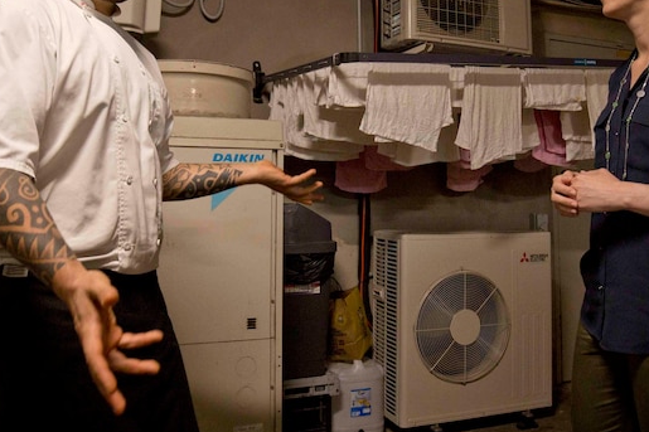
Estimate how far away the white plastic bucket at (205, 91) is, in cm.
207.6
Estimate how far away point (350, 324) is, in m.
2.660
